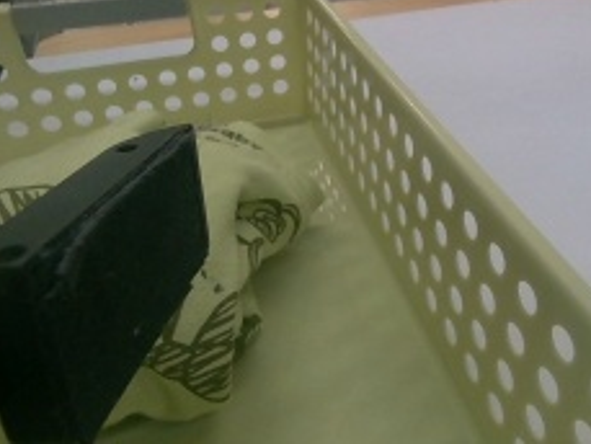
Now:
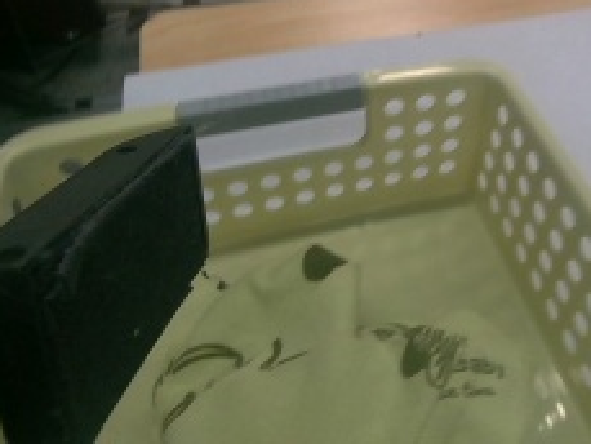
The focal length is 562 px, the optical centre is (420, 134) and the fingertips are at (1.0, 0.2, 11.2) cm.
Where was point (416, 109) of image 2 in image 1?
[237, 20]
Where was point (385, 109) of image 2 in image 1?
[208, 17]
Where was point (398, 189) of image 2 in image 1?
[237, 108]
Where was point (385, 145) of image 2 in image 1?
[215, 56]
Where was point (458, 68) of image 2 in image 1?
out of view
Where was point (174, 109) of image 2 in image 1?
[8, 7]
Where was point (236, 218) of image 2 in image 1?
[77, 124]
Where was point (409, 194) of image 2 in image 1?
[248, 114]
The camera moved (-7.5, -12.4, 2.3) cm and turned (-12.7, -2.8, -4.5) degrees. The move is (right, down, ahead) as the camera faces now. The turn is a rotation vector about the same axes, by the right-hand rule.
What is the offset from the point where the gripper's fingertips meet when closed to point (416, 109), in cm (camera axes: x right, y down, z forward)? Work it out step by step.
In image 1: (237, 20)
Lens distortion: small
Corrected for the turn = (237, 20) rotated by (12.7, 2.8, 4.5) degrees = (269, -130)
Parallax in y = -130 − 109 = -239 px
Pixels from centre = -130 − 134 = -264 px
Depth = (focal length × move down − pixels from centre × move ahead) ÷ parallax = (562 × (-12.4) − (-264) × 2.3) ÷ (-239) = (-6968.8 − (-607.2)) ÷ (-239) = -6361.6 ÷ (-239) = 26.6 cm
Right of the camera = (x − centre x) × depth ÷ focal length = (416 − 420) × 26.6 ÷ 562 = -0.2 cm
Down from the camera = (y − centre y) × depth ÷ focal length = (109 − 134) × 26.6 ÷ 562 = -1.2 cm
From the fingertips = (right, down, depth) − fingertips = (-0.2, -1.2, 26.6) − (1.0, 0.2, 11.2) = (-1.2, -1.4, 15.4) cm
Would closing now pinch that exact spot? no
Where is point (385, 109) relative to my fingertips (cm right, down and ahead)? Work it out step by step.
In image 1: (208, 17)
Lens distortion: small
Corrected for the turn = (208, 17) rotated by (12.7, 2.8, 4.5) degrees = (239, -135)
Parallax in y = -135 − 109 = -244 px
Pixels from centre = -135 − 134 = -269 px
Depth = (focal length × move down − pixels from centre × move ahead) ÷ parallax = (562 × (-12.4) − (-269) × 2.3) ÷ (-244) = (-6968.8 − (-618.7)) ÷ (-244) = -6350.1 ÷ (-244) = 26.0 cm
Right of the camera = (x − centre x) × depth ÷ focal length = (385 − 420) × 26.0 ÷ 562 = -1.6 cm
Down from the camera = (y − centre y) × depth ÷ focal length = (109 − 134) × 26.0 ÷ 562 = -1.2 cm
From the fingertips = (right, down, depth) − fingertips = (-1.6, -1.2, 26.0) − (1.0, 0.2, 11.2) = (-2.6, -1.4, 14.8) cm
Would closing now pinch that exact spot? no
